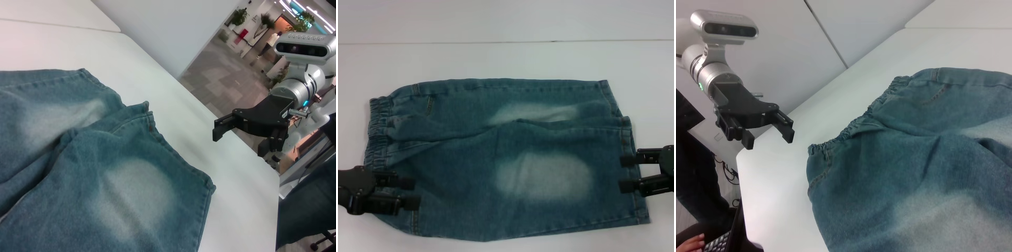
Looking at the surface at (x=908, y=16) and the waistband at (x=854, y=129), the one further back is the surface at (x=908, y=16).
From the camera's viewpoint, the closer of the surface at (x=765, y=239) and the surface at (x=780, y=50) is the surface at (x=765, y=239).
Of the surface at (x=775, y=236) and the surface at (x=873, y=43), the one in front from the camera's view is the surface at (x=775, y=236).
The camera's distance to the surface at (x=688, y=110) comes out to 69.6 inches.
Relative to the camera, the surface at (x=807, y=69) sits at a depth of 36.6 inches.
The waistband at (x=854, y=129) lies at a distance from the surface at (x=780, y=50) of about 16.0 inches.
